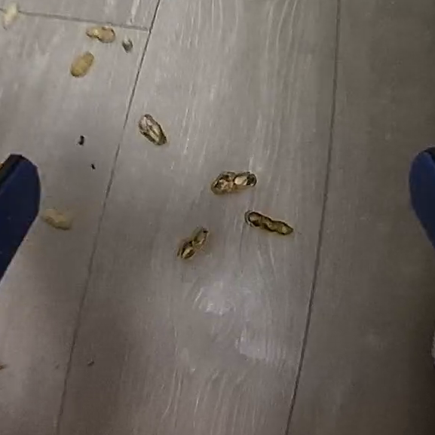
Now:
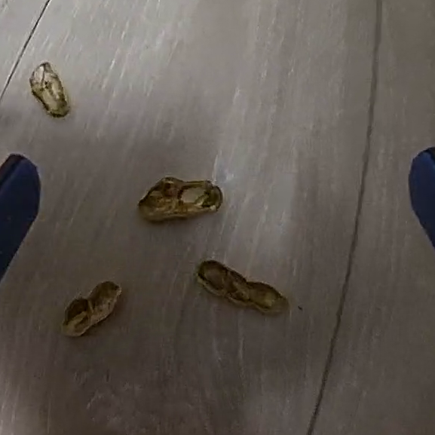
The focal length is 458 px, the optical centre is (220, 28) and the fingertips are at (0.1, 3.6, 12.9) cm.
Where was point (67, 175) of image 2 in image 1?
[169, 179]
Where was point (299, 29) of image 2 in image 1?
[290, 81]
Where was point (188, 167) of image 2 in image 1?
[236, 166]
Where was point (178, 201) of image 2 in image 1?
[233, 183]
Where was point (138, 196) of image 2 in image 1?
[211, 185]
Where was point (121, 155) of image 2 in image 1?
[198, 163]
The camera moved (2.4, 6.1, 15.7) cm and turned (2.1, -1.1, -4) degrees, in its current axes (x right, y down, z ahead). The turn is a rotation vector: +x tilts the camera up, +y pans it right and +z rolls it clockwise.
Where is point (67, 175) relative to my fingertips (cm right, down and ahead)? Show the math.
Match in image 1: (169, 179)
Lens distortion: too large to triangulate
Depth by eye ≈ 17.6 cm
Right of the camera ≈ -6.4 cm
Down from the camera ≈ 6.1 cm
From the fingertips = (right, down, depth) - fingertips = (-6.4, 6.1, 17.6) - (0.1, 3.6, 12.9) = (-6.5, 2.5, 4.7) cm
Between the fingers? no
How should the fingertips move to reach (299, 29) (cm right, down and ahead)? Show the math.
Match in image 1: (290, 81)
Lens distortion: small
Without the rotation = (290, 81) rotated by (-2.1, 1.1, 4) degrees = (295, 103)
Shift in y = 103 - 29 = 74 px
Pixels from centre = 103 - 28 = 75 px
Depth = (focal length · move down - pixels from centre · move ahead) / shift = (458 · 6.1 - 75 · 15.7) / 74 = (2793.8 - 1177.5) / 74 = 1616.3 / 74 = 21.8 cm
Right of the camera = (x - centre x) · depth / focal length = (299 - 220) · 21.8 / 458 = 3.8 cm
Down from the camera = (y - centre y) · depth / focal length = (29 - 28) · 21.8 / 458 = 0.0 cm
From the fingertips = (right, down, depth) - fingertips = (3.8, 0.0, 21.8) - (0.1, 3.6, 12.9) = (3.7, -3.6, 8.9) cm
Between the fingers? no
